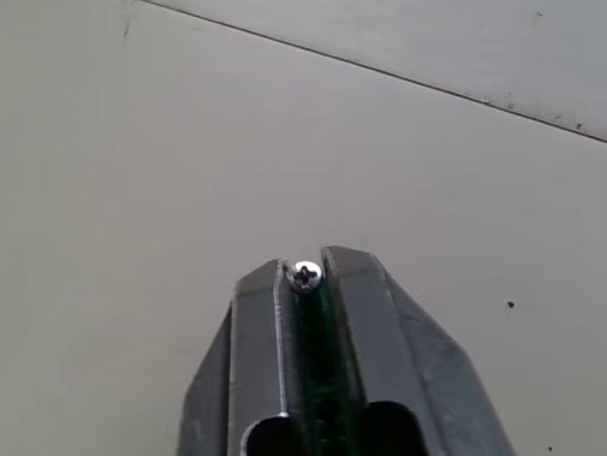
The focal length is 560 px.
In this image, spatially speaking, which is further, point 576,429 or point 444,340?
point 576,429

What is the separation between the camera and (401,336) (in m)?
0.069

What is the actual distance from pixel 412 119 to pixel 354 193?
24mm

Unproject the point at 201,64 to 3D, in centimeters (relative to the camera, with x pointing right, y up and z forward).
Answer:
(-2.9, 4.5, 15.4)

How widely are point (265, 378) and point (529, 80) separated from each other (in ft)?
0.338

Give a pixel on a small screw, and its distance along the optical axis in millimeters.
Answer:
(300, 272), 86 millimeters

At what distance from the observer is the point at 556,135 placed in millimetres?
125

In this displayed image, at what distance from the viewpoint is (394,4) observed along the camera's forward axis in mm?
151

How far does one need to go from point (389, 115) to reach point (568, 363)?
0.215 ft

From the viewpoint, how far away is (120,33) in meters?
0.169

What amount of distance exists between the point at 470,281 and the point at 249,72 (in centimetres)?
8.1

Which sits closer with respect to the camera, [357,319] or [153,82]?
[357,319]

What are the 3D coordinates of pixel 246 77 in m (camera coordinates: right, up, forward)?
(-0.015, 0.040, 0.148)

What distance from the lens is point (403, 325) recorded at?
2.82 inches

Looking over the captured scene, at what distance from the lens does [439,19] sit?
0.481ft

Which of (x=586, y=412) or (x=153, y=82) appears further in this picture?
(x=153, y=82)

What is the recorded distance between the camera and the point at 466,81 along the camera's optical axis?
13.5 centimetres

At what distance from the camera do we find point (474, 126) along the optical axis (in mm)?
128
